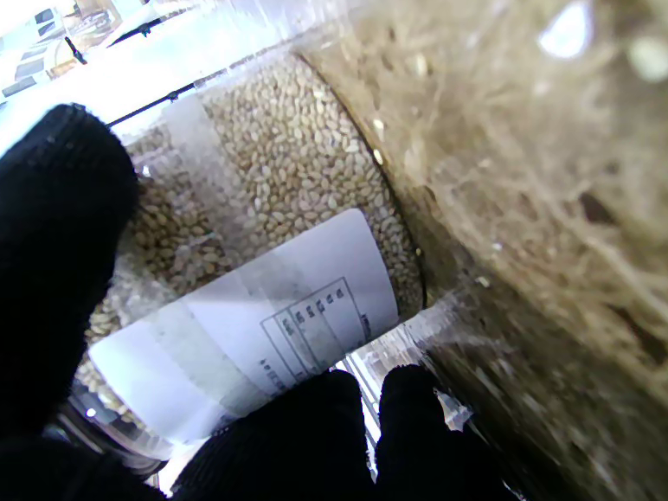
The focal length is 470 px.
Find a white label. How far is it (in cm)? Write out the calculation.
Position in the image: (255, 319)
Endpoints: (125, 402), (385, 265)
Size in pixels = sqrt((385 - 125)**2 + (402 - 265)**2) = 294 px
Physical size ~ 6.1 cm
Depth = focal length * physical size / size in pixels = 470 * 6.1 / 294 = 9.8 cm
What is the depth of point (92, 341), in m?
0.091
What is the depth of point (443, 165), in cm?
7.4
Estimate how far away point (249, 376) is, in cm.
10.0
